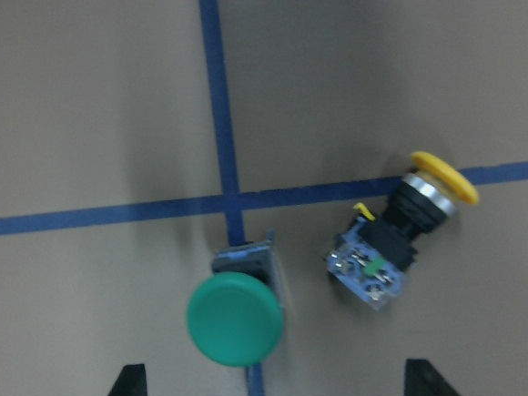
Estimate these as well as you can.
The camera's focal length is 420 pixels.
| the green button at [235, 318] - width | 0.037 meters |
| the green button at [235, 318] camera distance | 0.165 meters |
